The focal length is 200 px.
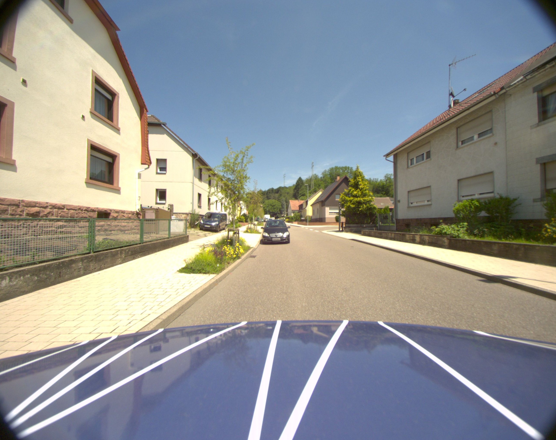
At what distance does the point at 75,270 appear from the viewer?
14.9 feet

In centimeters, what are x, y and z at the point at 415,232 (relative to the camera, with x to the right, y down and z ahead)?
(846, 80, 1200)

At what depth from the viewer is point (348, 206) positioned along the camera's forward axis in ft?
64.1

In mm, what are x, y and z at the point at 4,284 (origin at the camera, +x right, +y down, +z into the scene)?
(-4556, 1068, 3310)

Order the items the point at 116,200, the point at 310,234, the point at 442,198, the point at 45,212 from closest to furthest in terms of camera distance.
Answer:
the point at 45,212
the point at 116,200
the point at 442,198
the point at 310,234

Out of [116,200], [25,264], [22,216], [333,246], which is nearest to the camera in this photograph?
[25,264]

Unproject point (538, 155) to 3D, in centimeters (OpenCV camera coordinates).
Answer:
(1069, -264, 801)

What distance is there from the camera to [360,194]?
773 inches

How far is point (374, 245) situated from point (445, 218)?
17.5ft

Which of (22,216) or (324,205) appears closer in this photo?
(22,216)

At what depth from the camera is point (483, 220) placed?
31.2 feet

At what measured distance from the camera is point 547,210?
6.68 m

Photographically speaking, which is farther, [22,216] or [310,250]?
[310,250]

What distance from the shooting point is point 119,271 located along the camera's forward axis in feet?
18.7

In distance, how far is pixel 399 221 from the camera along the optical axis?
16.5m

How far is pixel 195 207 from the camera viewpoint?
19.6 meters

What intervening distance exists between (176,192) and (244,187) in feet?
38.0

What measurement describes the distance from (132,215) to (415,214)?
60.7ft

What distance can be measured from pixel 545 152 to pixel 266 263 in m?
12.0

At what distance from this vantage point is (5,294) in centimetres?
332

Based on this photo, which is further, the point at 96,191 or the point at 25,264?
the point at 96,191

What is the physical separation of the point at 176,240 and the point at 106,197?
339cm

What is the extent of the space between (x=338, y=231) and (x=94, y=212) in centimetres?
2043
